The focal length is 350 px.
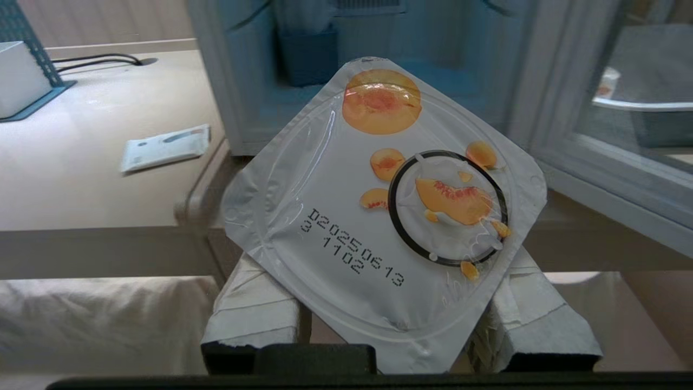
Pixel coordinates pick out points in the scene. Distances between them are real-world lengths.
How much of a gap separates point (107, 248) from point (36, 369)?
2.021ft

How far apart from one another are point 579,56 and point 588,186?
12.1 centimetres

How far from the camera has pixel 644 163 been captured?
12.37 inches

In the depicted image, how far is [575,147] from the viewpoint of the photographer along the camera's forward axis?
34.6 centimetres

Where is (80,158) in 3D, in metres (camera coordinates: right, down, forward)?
(-0.400, -0.058, 0.524)

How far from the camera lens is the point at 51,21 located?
0.90 metres

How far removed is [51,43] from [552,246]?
1236 mm

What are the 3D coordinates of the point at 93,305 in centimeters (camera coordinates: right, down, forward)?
(-52.0, 22.1, 71.8)

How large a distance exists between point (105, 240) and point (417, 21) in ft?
1.75

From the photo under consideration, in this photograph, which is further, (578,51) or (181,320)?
(181,320)

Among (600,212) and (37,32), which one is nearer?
(600,212)

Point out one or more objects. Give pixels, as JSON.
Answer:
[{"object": "cup", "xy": [379, 216]}]

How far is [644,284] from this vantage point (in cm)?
80.7

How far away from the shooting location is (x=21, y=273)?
0.46 meters

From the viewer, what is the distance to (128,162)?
49.4 cm

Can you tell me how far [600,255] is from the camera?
0.40m

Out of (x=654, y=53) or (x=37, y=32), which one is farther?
(x=37, y=32)

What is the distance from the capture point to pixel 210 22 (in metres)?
0.36
